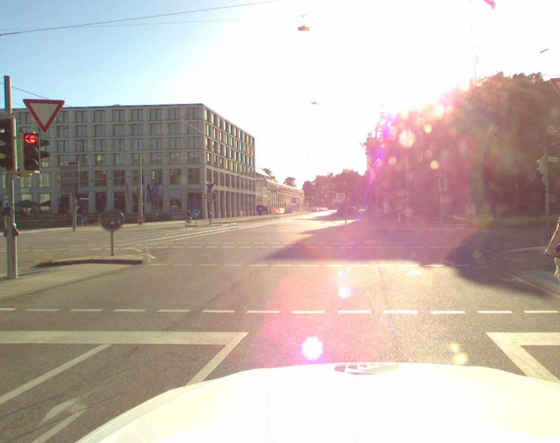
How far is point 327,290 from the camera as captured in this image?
26.0 ft

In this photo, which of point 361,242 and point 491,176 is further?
point 491,176

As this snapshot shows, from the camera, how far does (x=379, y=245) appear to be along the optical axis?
16593 mm

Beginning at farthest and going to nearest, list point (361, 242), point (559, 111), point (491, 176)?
1. point (491, 176)
2. point (559, 111)
3. point (361, 242)

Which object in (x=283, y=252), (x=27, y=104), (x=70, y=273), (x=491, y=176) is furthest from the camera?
(x=491, y=176)

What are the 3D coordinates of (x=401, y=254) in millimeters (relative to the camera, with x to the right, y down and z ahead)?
(4115, 1116, 13302)

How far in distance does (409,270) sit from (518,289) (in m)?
3.07

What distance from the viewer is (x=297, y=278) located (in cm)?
943

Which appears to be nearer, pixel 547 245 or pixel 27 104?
pixel 547 245

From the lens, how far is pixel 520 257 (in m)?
11.0

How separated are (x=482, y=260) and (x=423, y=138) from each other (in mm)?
37273

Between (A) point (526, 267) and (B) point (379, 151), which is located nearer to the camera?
(A) point (526, 267)

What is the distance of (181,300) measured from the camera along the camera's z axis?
7.62 meters

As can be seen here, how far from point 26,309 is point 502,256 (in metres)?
11.4

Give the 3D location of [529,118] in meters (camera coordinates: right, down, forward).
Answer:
(24.77, -10.02, 36.66)

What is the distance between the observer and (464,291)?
7.20m

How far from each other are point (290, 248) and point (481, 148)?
30.8 m

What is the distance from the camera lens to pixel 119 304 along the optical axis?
759cm

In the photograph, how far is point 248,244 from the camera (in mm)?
18603

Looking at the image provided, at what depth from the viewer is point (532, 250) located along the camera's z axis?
40.7ft

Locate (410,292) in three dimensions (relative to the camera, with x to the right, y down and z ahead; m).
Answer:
(2.46, 1.32, 7.42)

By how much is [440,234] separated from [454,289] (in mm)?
14465

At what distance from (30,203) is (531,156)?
89.4m
